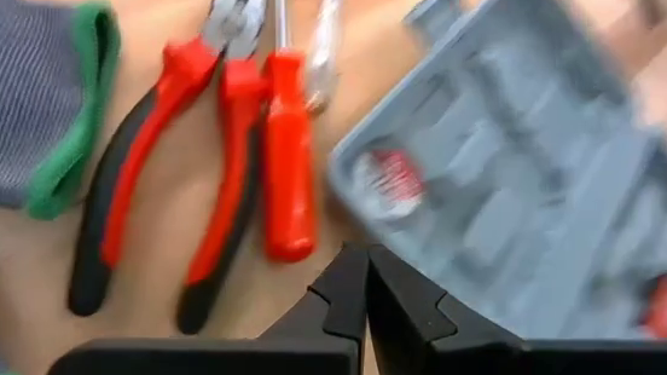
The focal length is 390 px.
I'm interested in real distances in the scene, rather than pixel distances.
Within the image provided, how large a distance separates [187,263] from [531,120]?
8.24 inches

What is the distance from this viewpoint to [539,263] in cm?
22.4

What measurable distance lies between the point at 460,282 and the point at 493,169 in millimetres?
66

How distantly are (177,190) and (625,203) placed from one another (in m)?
0.261

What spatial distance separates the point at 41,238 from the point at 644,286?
12.80 inches

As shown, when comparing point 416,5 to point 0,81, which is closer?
point 0,81

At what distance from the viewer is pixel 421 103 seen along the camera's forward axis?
0.209 m

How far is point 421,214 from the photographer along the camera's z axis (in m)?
0.196

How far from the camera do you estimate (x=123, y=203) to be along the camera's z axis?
0.140 metres

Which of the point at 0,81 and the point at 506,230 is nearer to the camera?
the point at 0,81

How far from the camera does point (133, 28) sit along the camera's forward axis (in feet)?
0.538

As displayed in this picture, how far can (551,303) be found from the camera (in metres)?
0.217

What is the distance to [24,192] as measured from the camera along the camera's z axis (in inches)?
4.82

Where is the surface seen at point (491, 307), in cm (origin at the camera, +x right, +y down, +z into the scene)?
(8.3, 6.3, 20.6)

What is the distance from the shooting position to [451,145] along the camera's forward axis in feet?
0.691

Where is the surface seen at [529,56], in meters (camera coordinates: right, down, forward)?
(0.126, -0.084, 0.253)

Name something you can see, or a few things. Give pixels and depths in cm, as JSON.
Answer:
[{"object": "red-handled pliers", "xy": [123, 188], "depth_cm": 14.0}]

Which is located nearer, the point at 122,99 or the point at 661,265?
the point at 122,99
